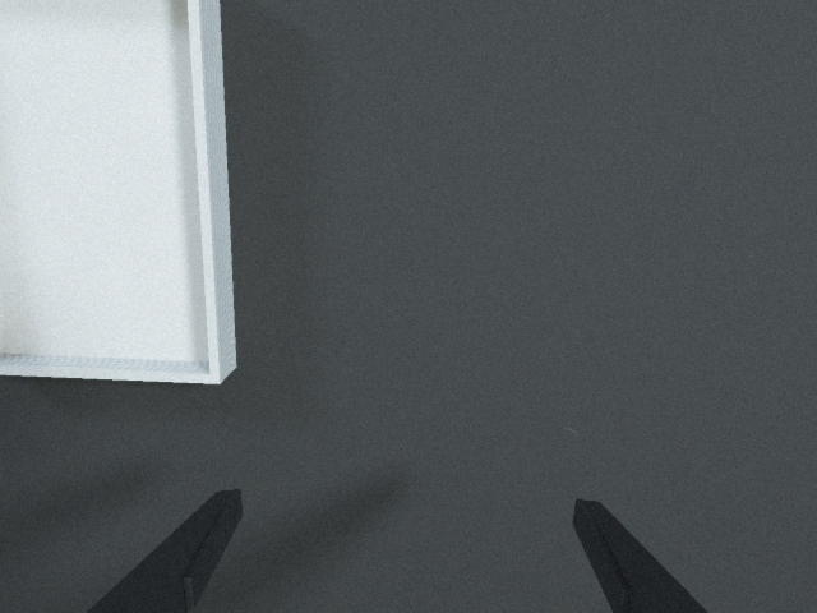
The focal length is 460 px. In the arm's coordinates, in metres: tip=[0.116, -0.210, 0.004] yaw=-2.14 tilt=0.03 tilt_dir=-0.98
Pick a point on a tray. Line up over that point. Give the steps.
Tray: at (114, 192)
Where the gripper would land: (408, 411)
Error right in the picture ≈ -0.078 m
Error up in the picture ≈ 0.063 m
Picture right, in the arm's axes = (cos(yaw), sin(yaw)) = (cos(-2.14), sin(-2.14)) = (-0.539, -0.842)
Picture up, in the arm's axes = (-sin(yaw), cos(yaw)) = (0.842, -0.539)
Move = error right × picture right + error up × picture up = -0.078 × (-0.539, -0.842) + 0.063 × (0.842, -0.539) = (0.095, 0.032) m
Goal = tip + move = (0.116, -0.210) + (0.095, 0.032) = (0.211, -0.178) m
Length of the move = √(0.095² + 0.032²) = 0.100 m
Lined up before the move (within 0.02 m)? 0.100 ≥ 0.02, so no
